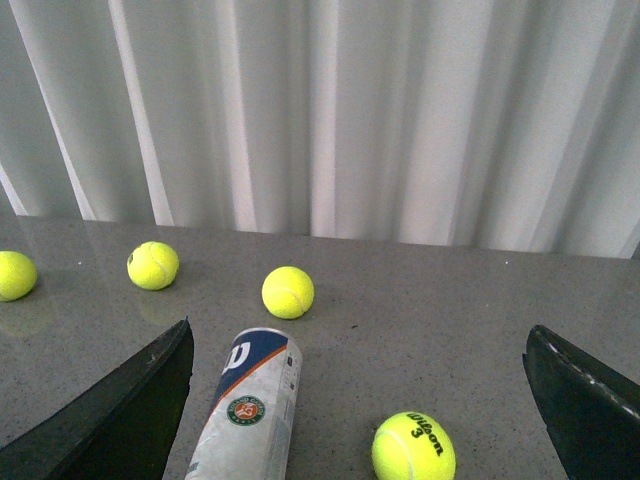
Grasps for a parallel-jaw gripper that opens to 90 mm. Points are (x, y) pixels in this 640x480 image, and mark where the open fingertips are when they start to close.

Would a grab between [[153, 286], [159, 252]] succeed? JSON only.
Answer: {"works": true}

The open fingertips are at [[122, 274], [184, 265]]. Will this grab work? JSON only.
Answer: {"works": true}

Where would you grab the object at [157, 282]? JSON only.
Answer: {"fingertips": [[120, 272], [186, 265]]}

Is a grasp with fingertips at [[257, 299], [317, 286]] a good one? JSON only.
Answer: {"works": true}

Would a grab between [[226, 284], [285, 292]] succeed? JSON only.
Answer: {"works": false, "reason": "finger_hits_object"}

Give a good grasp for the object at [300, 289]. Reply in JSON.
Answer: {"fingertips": [[255, 297], [320, 293]]}

